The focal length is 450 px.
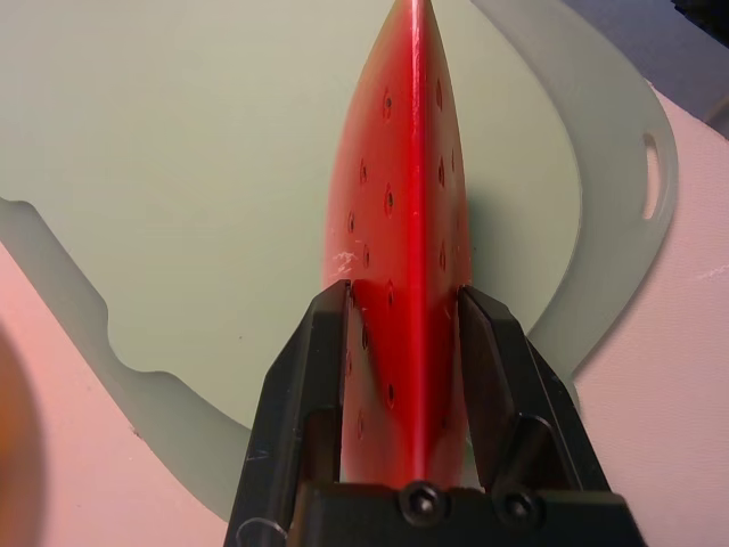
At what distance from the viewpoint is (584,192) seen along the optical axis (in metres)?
0.147

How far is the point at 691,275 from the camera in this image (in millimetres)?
138

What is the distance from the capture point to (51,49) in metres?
0.224

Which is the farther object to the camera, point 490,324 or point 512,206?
point 512,206

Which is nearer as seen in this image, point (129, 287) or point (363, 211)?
point (363, 211)

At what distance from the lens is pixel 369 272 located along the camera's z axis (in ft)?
0.388

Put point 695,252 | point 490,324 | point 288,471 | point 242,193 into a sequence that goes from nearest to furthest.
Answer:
point 288,471 < point 490,324 < point 695,252 < point 242,193

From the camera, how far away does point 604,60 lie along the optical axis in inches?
5.95

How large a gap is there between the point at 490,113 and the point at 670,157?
0.059m

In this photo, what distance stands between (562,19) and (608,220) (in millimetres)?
74

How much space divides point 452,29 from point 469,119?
0.037m

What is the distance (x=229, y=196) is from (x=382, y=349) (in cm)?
10.9

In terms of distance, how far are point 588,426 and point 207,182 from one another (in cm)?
16.8

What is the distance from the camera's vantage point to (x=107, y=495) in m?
0.182

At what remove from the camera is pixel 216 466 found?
169mm

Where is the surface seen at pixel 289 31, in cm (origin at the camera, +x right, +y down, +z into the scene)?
(-3.1, -10.2, 18.6)

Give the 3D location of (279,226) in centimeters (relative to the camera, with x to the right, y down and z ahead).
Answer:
(-3.3, -2.0, 17.6)

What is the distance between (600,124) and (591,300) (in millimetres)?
59

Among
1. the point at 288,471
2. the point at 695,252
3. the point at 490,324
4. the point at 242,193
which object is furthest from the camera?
the point at 242,193

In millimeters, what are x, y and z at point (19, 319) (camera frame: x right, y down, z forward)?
(-160, 20, 207)

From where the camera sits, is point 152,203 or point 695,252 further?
point 152,203

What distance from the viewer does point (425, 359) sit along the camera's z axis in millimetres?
93

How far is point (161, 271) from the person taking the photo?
0.620ft
